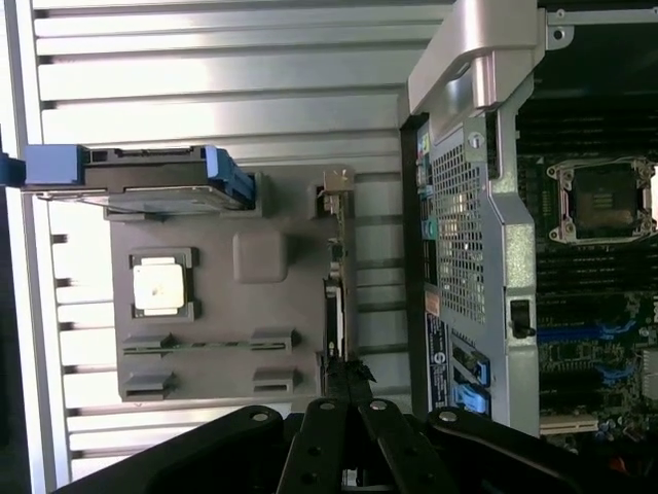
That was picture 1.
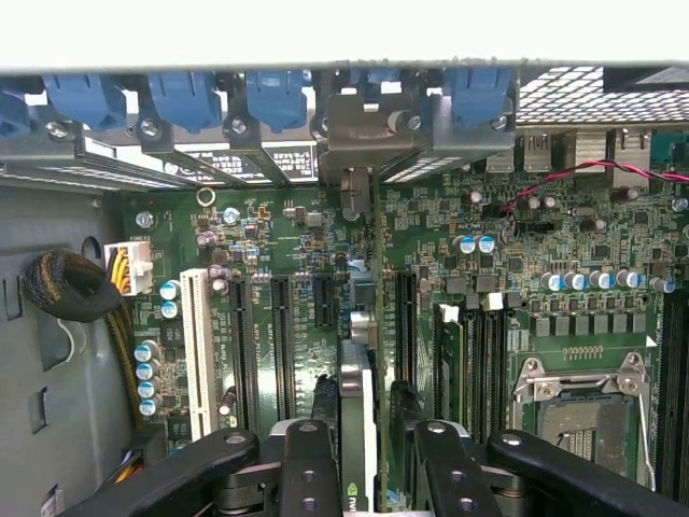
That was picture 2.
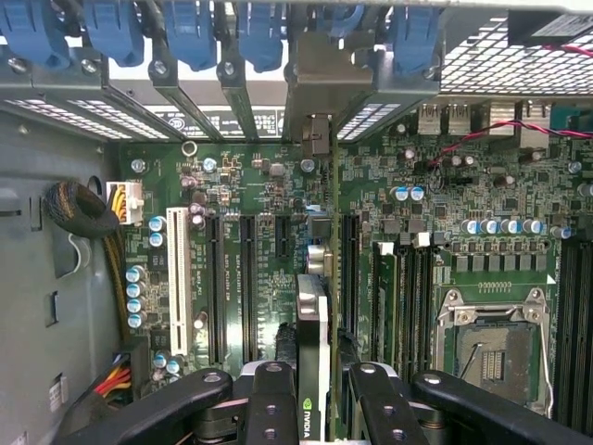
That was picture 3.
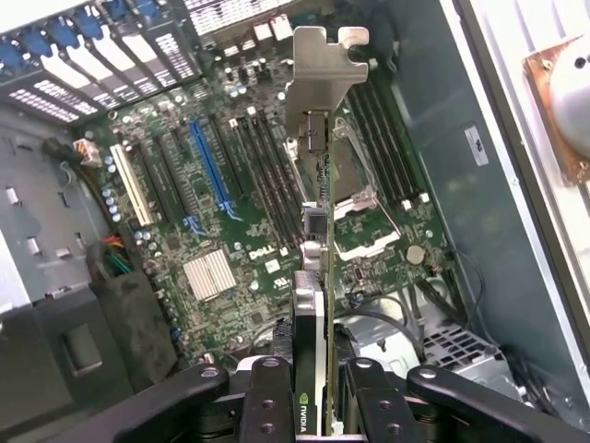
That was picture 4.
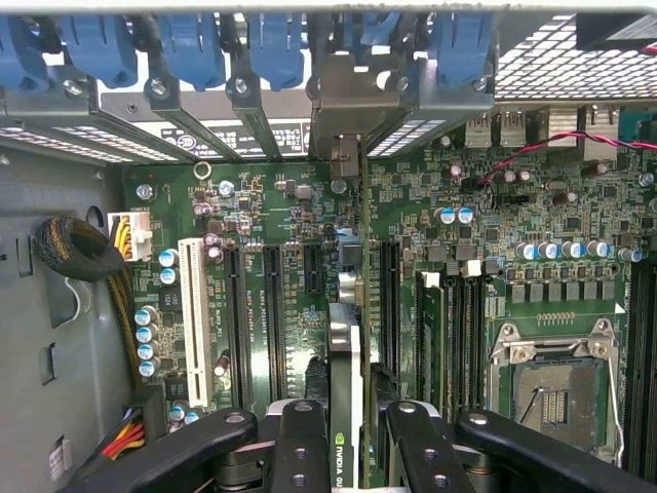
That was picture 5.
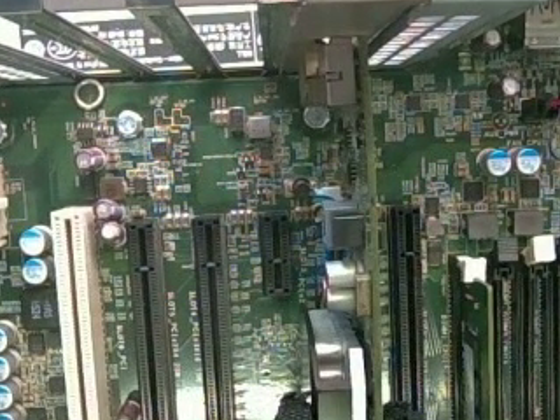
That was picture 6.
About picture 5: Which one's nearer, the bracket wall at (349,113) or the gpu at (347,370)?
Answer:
bracket wall
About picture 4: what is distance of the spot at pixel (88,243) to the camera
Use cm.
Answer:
32.8
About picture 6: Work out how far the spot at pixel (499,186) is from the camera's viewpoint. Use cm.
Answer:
21.9
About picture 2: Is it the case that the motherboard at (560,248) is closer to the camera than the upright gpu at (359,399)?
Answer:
No.
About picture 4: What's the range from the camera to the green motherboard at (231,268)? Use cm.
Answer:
38.1
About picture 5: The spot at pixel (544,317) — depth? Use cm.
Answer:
22.6
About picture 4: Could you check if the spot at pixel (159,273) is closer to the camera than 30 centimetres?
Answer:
No.
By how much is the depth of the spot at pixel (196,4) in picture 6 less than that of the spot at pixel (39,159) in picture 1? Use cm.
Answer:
9.4
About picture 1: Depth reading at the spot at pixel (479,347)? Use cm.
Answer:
24.3
